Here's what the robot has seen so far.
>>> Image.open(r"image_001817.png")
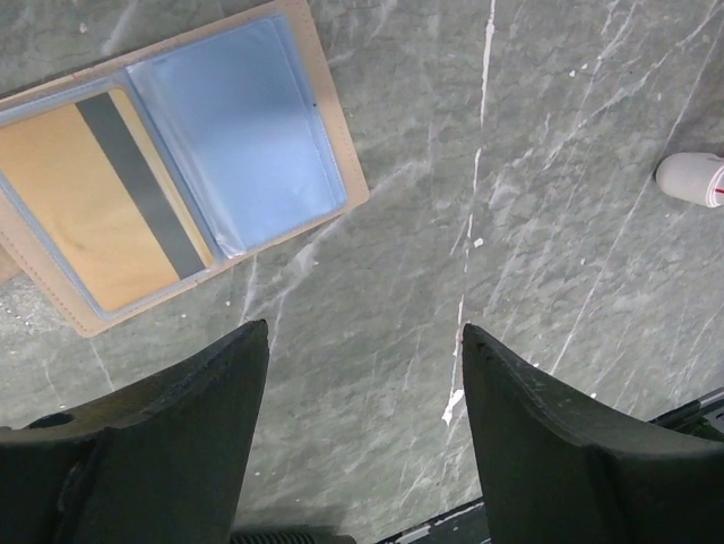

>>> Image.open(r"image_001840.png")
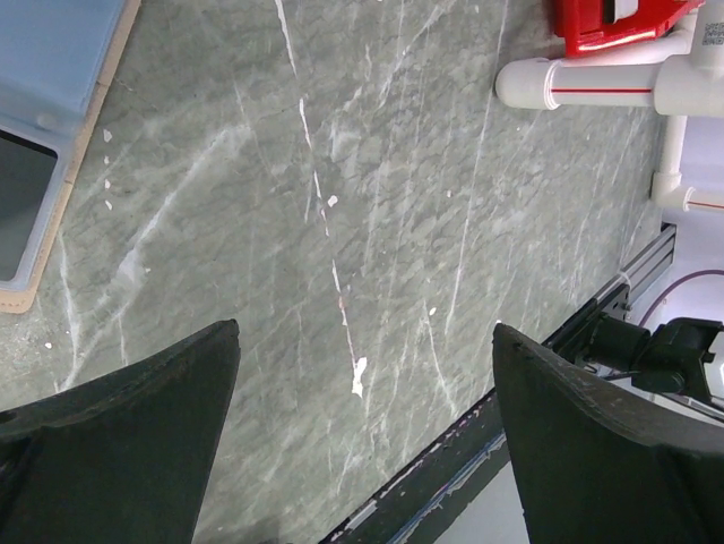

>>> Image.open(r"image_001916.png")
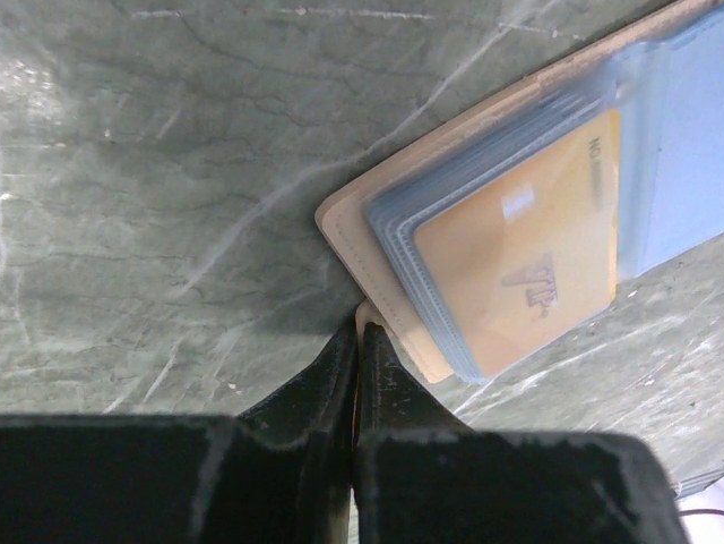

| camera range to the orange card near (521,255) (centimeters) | 12.9 |
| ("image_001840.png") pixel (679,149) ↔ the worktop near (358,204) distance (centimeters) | 52.4 |
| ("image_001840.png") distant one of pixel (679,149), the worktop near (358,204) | pixel (679,149) |
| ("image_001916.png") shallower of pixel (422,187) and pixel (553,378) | pixel (422,187) |
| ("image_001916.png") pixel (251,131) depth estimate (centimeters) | 9.6 |
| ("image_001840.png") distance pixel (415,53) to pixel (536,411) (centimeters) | 27.3 |
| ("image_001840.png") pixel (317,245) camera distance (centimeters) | 30.4 |
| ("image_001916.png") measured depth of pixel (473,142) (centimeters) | 11.0 |
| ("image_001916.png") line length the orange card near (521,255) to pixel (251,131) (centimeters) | 7.5 |
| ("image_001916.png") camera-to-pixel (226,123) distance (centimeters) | 9.3 |
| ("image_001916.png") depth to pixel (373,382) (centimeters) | 9.5 |
